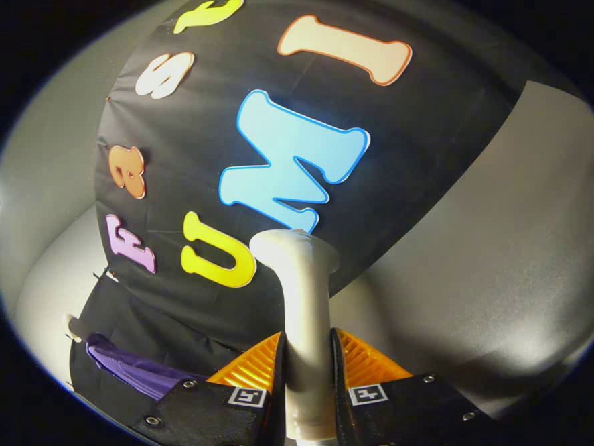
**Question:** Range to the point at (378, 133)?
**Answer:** Looking through the camera, the point at (378, 133) is about 411 mm away.

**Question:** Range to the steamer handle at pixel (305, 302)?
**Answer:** Looking through the camera, the steamer handle at pixel (305, 302) is about 131 mm away.

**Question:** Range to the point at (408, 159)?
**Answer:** Looking through the camera, the point at (408, 159) is about 424 mm away.

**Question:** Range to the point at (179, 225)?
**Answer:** Looking through the camera, the point at (179, 225) is about 701 mm away.

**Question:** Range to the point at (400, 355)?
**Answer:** Looking through the camera, the point at (400, 355) is about 132 mm away.

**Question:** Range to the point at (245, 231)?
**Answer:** Looking through the camera, the point at (245, 231) is about 655 mm away.

